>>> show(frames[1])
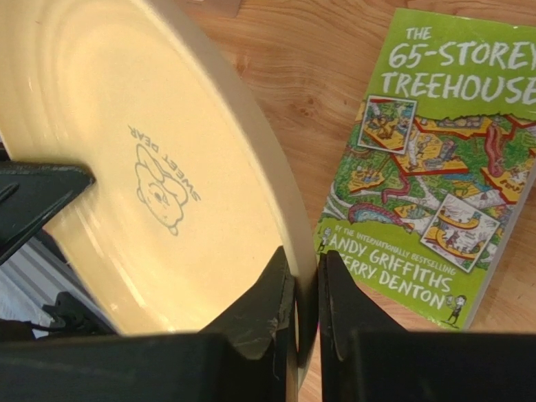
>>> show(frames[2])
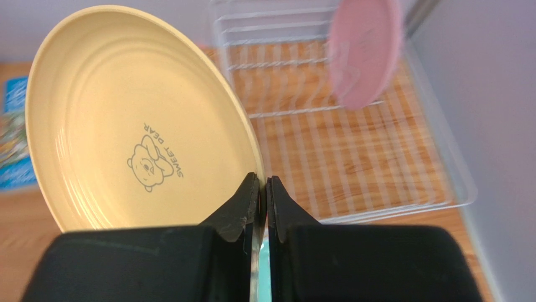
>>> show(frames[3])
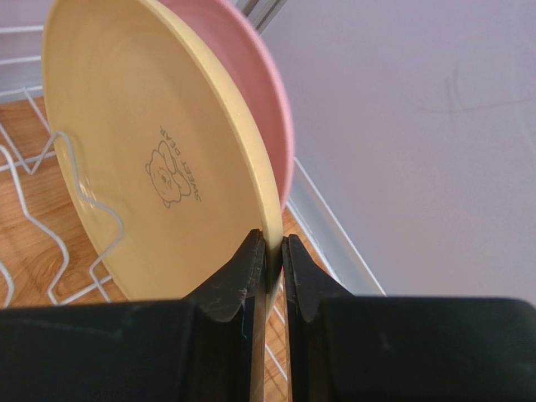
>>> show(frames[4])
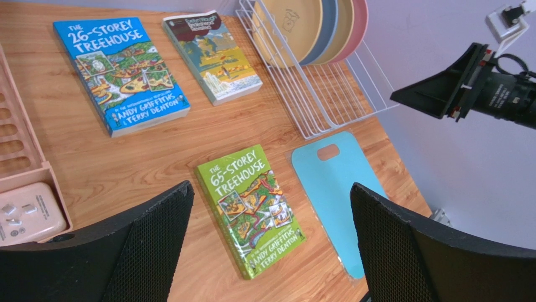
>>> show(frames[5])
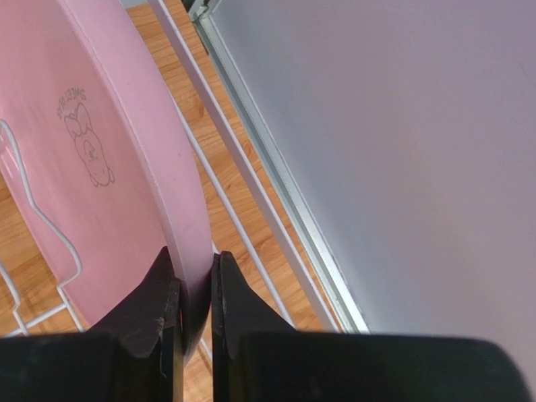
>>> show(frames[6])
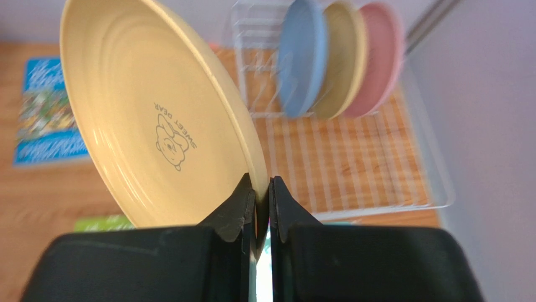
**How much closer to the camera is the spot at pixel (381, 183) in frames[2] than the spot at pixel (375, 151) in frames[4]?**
31.3 cm

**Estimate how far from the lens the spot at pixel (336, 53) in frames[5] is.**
29.3 cm

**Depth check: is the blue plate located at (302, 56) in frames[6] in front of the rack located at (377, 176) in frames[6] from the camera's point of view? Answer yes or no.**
Yes

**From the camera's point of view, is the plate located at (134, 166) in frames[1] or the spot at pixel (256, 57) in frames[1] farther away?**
The spot at pixel (256, 57) in frames[1]

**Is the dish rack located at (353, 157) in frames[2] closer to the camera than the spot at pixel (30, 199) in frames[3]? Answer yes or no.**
No

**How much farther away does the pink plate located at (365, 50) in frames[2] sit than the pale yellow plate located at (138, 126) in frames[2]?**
22.6 cm

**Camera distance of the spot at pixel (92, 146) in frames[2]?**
20.9 cm

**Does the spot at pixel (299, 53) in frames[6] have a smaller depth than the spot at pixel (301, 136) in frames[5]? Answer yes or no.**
No

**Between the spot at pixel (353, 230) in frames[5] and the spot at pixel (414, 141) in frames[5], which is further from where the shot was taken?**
The spot at pixel (353, 230) in frames[5]

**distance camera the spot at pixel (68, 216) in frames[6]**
41.8 cm

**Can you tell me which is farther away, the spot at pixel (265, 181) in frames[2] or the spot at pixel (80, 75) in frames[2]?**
The spot at pixel (80, 75) in frames[2]

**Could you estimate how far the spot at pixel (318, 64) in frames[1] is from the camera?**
38.2 cm

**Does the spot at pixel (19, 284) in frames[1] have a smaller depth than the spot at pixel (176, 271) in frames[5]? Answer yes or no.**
No

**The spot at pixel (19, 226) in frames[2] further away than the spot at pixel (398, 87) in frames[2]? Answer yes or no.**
No

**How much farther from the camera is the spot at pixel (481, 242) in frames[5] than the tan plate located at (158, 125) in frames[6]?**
8.0 cm

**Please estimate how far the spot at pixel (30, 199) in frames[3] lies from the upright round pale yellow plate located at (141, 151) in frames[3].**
15.4 cm

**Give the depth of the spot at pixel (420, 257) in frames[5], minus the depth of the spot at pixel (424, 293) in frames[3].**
-8.9 cm

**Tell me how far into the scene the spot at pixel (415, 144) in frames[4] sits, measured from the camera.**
83.4 cm

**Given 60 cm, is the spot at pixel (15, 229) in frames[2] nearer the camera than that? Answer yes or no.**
Yes

